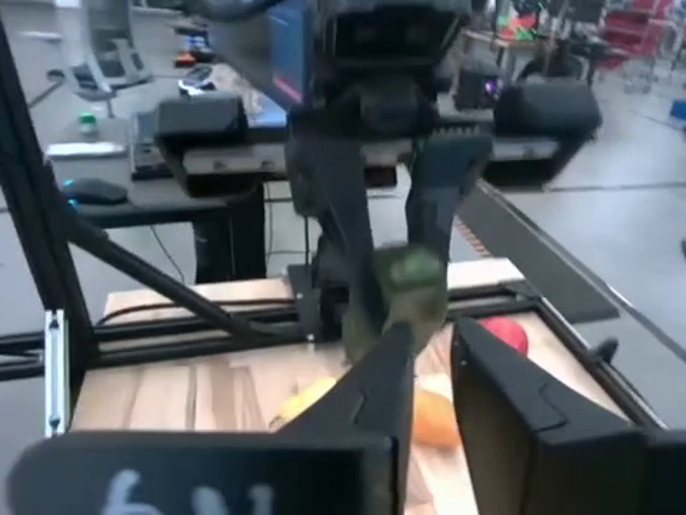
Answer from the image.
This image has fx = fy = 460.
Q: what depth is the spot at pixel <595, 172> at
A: Measured from the camera, the spot at pixel <595, 172> is 159.4 inches away.
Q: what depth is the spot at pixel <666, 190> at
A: Measured from the camera, the spot at pixel <666, 190> is 151.5 inches away.
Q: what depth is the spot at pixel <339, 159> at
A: Measured from the camera, the spot at pixel <339, 159> is 7.4 inches away.
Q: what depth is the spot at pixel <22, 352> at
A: Measured from the camera, the spot at pixel <22, 352> is 26.3 inches away.
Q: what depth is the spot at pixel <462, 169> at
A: Measured from the camera, the spot at pixel <462, 169> is 7.6 inches away.
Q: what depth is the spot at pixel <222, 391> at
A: Measured from the camera, the spot at pixel <222, 391> is 25.7 inches away.
